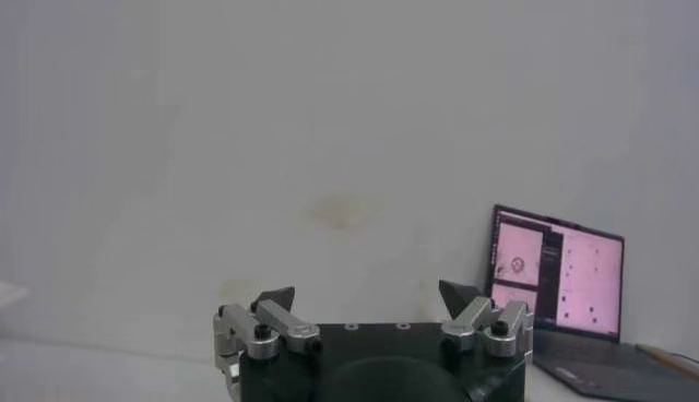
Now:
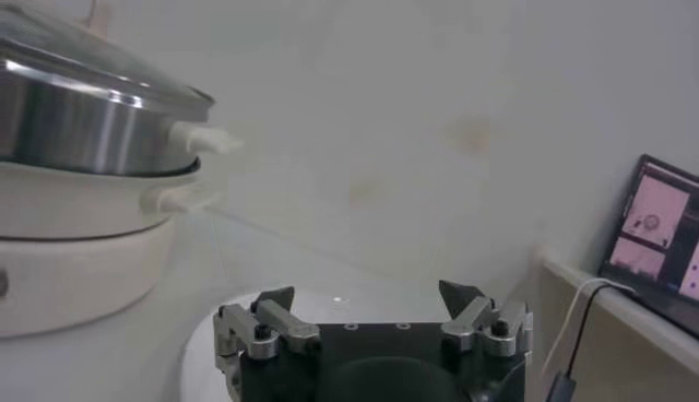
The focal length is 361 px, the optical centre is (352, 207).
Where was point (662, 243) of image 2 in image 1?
[531, 281]
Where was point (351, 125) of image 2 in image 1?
[211, 224]
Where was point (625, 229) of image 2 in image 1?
[497, 276]
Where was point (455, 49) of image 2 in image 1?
[304, 138]
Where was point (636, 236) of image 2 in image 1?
[507, 280]
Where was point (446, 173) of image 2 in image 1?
[318, 254]
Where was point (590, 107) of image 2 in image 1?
[439, 171]
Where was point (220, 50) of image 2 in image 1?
[55, 170]
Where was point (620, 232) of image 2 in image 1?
[493, 279]
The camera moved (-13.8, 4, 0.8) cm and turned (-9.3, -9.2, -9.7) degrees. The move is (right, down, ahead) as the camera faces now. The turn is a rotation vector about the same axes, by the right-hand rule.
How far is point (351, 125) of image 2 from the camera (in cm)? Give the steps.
Same point in image 1: (211, 224)
Lens distortion: small
Corrected for the turn = (211, 224) rotated by (9.3, 9.2, 9.7) degrees = (277, 148)
Parallax in x = 277 − 351 = -74 px
Pixels from centre = 277 − 352 = -75 px
Depth = (focal length × move right − pixels from centre × move ahead) / parallax = (361 × (-13.8) − (-75) × 0.8) / (-74) = (-4981.8 − (-60)) / (-74) = -4921.8 / (-74) = 66.5 cm
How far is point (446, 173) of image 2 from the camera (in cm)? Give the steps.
Same point in image 1: (318, 254)
Lens distortion: small
Corrected for the turn = (318, 254) rotated by (9.3, 9.2, 9.7) degrees = (374, 194)
Parallax in x = 374 − 446 = -72 px
Pixels from centre = 374 − 352 = 22 px
Depth = (focal length × move right − pixels from centre × move ahead) / parallax = (361 × (-13.8) − 22 × 0.8) / (-72) = (-4981.8 − 17.6) / (-72) = -4999.4 / (-72) = 69.4 cm
